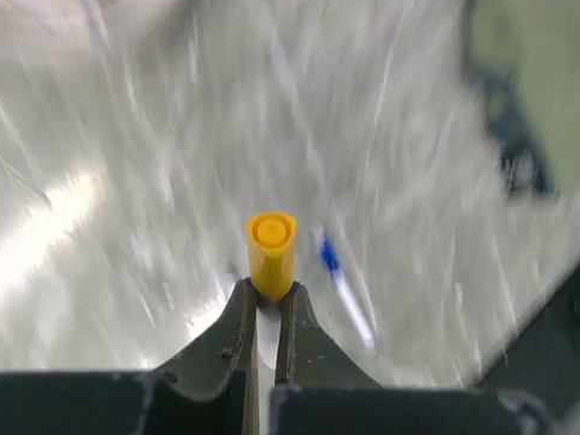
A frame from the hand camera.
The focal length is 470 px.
Looking at this photo, what's the depth of the point at (163, 199), in cm? Use a full sentence. Looking through the camera, the point at (163, 199) is about 33.3 centimeters away.
How much distance separates the camera from the yellow-capped pen @ (271, 251), in cm? Use a full sentence. The distance between the lens and the yellow-capped pen @ (271, 251) is 11.1 centimeters.
Estimate, in the real 3D scene, the distance from the point at (76, 199) to the yellow-capped pen @ (271, 251). Measure in cm. Use a full sentence. The point at (76, 199) and the yellow-capped pen @ (271, 251) sit about 25.1 centimeters from each other.
